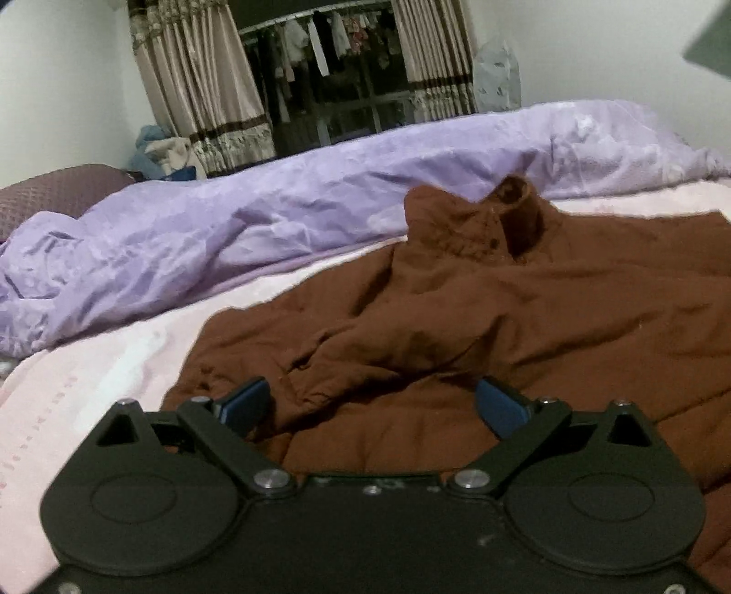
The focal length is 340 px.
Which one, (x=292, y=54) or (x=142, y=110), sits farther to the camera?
(x=292, y=54)

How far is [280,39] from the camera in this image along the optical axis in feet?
7.167

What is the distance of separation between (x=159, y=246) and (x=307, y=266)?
0.795 feet

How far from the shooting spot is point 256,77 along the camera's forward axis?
2.317 meters

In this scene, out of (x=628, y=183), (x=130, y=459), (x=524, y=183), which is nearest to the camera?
(x=130, y=459)

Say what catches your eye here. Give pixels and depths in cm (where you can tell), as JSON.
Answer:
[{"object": "large brown quilted jacket", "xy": [526, 311]}, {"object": "maroon pillow", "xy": [60, 192]}, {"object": "rumpled purple duvet", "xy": [256, 229], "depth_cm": 40.6}, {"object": "pink bed sheet", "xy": [101, 366], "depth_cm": 28.2}]

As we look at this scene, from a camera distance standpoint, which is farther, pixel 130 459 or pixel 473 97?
pixel 473 97

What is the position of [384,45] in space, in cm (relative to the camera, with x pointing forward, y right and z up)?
(245.2, 10.0, 225.2)

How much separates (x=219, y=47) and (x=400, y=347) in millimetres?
2510

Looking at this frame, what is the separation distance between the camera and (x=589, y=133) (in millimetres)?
503

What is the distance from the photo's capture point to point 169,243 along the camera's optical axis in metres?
0.416

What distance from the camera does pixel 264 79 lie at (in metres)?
2.372

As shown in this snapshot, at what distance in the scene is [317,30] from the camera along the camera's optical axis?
219.9cm

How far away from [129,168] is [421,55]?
2.138m

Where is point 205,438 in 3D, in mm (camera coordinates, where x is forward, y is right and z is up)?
(71, -41, -34)

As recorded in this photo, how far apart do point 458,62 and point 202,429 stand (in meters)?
2.634

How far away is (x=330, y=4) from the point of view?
208.7 cm

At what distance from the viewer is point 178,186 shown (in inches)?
51.94
